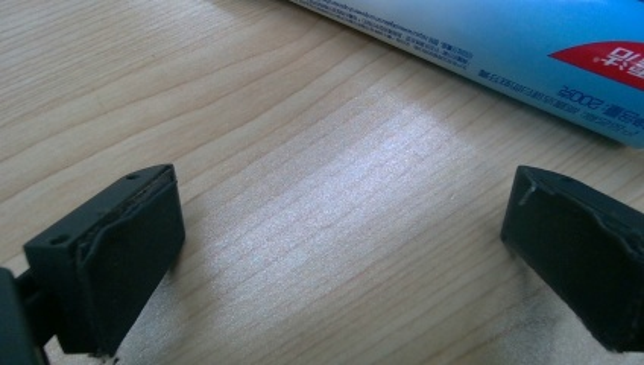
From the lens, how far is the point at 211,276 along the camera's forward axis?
3.70 inches

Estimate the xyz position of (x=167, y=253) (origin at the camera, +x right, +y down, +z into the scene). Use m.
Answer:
(-0.037, 0.017, 0.079)

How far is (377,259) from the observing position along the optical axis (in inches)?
3.82

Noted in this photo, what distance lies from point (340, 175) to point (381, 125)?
0.02 meters

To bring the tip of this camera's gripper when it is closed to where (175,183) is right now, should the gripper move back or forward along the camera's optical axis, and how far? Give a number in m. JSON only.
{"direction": "back", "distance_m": 0.031}

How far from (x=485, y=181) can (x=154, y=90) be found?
118 mm

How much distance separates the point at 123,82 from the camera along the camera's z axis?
11.8 cm

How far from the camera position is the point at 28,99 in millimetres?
114

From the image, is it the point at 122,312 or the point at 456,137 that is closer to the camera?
the point at 122,312

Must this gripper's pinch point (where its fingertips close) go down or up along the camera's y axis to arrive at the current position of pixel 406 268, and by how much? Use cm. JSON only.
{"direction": "down", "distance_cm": 2.3}

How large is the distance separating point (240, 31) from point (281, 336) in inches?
4.34

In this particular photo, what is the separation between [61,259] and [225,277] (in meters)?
0.05

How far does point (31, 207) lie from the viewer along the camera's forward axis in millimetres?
100

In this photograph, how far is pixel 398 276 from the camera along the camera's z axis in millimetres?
96

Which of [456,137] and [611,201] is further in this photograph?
[456,137]

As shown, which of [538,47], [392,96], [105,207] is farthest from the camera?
[392,96]

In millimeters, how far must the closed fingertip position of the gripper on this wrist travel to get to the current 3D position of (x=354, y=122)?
23

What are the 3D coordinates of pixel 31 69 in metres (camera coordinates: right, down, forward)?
(-0.106, -0.041, 0.119)

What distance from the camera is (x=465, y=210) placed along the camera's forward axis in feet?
0.34

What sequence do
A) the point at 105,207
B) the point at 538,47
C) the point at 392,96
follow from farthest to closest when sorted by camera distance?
the point at 392,96 → the point at 538,47 → the point at 105,207

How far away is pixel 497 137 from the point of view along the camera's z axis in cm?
11.4

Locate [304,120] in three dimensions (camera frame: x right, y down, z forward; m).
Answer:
(-0.006, -0.021, 0.114)

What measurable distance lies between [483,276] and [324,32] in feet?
0.34

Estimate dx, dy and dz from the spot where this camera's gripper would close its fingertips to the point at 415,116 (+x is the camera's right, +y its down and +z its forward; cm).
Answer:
(2.3, -2.5, 0.4)

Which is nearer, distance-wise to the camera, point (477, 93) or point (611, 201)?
point (611, 201)

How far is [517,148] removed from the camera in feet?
0.37

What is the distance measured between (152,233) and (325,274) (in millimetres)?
47
